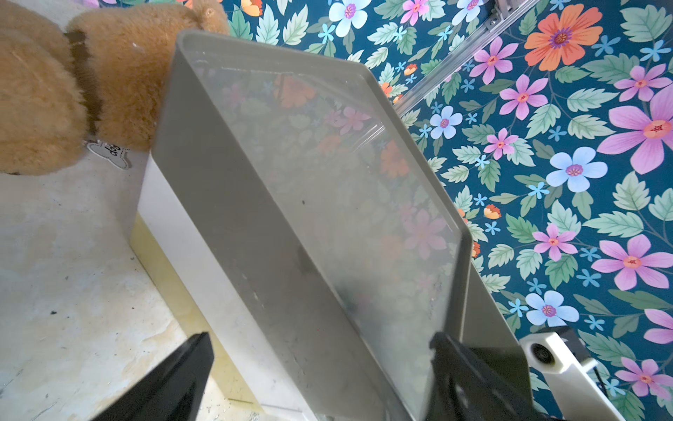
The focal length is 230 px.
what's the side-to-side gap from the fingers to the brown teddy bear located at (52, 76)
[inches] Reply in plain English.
Taken left-right from the claw, the brown teddy bear located at (52, 76) is located 7.0in to the left.
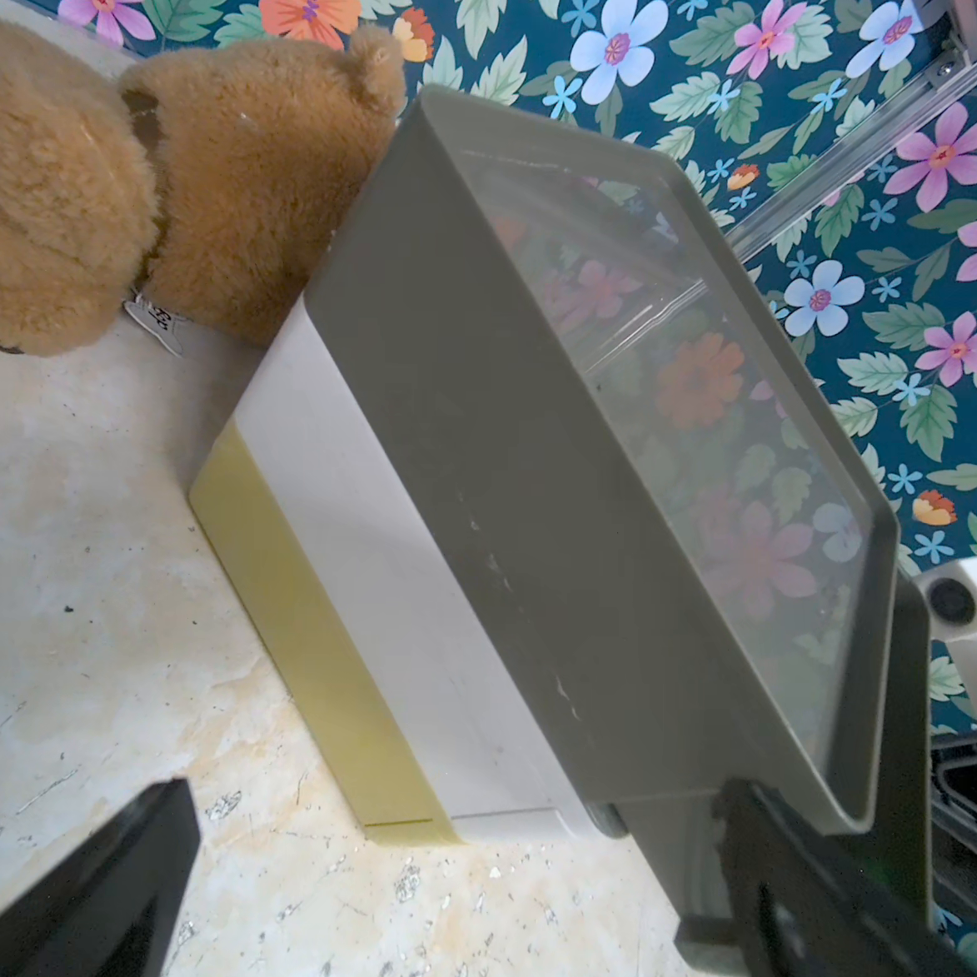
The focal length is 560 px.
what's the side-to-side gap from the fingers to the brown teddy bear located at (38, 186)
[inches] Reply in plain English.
Taken left-right from the claw, the brown teddy bear located at (38, 186) is located 5.8in to the left.
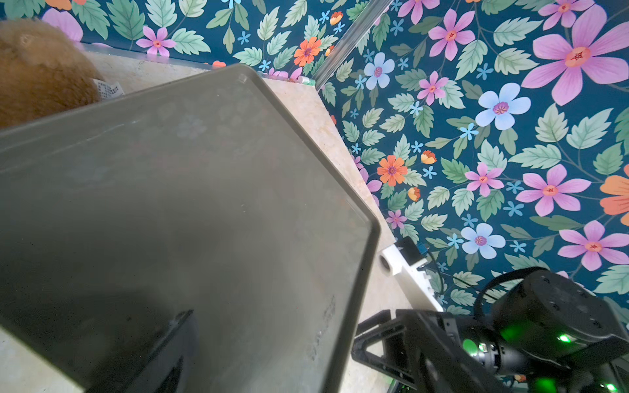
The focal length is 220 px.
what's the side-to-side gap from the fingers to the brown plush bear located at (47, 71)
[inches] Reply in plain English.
Taken left-right from the claw, the brown plush bear located at (47, 71) is located 7.9in to the left.
